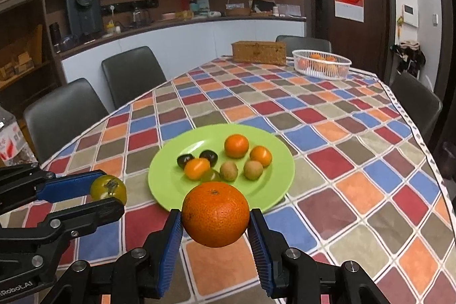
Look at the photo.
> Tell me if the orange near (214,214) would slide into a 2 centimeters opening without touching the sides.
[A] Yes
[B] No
B
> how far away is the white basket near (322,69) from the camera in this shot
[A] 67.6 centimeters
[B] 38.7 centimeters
A
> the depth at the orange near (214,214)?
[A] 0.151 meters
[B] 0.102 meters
B
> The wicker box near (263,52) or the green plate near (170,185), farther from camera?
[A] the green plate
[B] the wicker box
B
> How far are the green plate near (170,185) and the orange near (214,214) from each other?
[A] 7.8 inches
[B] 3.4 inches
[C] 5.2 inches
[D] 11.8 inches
A
